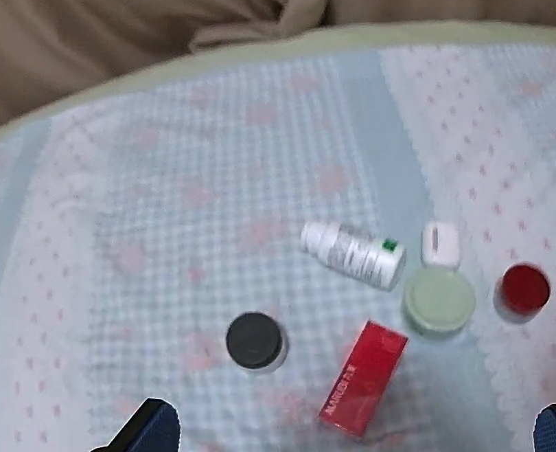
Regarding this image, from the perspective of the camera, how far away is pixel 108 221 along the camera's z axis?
51.5 centimetres

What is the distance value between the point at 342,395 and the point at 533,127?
1.443 ft

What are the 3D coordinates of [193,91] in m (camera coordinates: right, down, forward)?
(-0.137, -0.210, 0.628)

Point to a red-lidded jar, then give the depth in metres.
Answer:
(524, 288), 0.348 metres

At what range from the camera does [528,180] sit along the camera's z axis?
445mm

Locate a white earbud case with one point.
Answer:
(441, 242)

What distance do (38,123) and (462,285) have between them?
2.478ft

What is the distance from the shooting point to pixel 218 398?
0.368 m

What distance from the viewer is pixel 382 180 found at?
478 mm

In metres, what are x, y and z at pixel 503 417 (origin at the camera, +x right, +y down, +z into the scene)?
(0.199, 0.169, 0.308)

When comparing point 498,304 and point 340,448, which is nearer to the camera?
point 340,448

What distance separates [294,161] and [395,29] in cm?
35.1

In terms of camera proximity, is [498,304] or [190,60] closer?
[498,304]

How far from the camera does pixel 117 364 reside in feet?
1.327

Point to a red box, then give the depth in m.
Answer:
(364, 378), 0.332 m

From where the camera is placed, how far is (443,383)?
339 mm

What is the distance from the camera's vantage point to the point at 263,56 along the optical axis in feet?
2.158

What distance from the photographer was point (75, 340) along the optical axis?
42.9 cm

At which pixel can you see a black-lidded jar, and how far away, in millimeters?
(256, 340), 364 millimeters

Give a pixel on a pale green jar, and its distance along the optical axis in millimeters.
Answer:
(439, 299), 359 millimeters

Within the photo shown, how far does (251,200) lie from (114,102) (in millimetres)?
349

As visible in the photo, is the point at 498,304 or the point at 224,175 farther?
the point at 224,175
